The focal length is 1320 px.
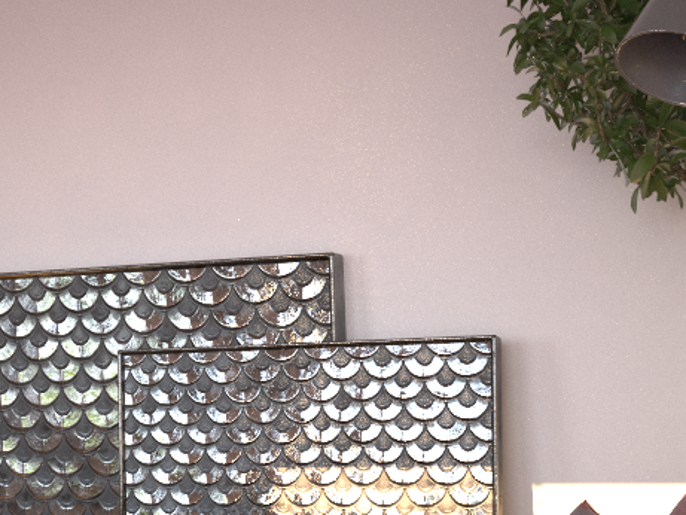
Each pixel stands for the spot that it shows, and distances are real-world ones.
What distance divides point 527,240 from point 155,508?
1202 mm

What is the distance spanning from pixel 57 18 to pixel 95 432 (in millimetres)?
1163

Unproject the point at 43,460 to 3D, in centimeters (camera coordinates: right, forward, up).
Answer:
(-85, 368, -57)

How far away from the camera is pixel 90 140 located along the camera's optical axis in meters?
3.76

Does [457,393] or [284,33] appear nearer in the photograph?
[457,393]

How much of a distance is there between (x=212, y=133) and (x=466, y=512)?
1.24 meters

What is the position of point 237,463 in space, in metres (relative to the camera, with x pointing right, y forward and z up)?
(-0.28, 3.43, -0.54)

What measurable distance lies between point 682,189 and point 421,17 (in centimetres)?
79

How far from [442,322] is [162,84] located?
1014 mm

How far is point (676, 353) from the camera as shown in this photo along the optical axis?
334 centimetres

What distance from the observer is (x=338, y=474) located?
335cm

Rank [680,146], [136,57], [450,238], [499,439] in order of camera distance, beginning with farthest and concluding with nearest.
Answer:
[136,57], [450,238], [499,439], [680,146]

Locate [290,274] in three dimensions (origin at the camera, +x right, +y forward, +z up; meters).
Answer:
(-0.14, 3.51, -0.05)

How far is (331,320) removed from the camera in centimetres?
346

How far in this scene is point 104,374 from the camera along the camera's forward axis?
3641 mm

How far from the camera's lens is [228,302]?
3557 mm

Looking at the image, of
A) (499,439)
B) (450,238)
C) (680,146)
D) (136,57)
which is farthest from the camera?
(136,57)

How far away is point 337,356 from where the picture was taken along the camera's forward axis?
3395mm

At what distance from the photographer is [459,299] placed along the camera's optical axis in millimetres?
3481

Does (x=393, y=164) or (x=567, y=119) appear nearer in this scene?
(x=567, y=119)

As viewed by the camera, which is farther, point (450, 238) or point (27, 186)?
point (27, 186)

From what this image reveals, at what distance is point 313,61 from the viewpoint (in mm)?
3586

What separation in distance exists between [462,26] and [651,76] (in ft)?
4.66
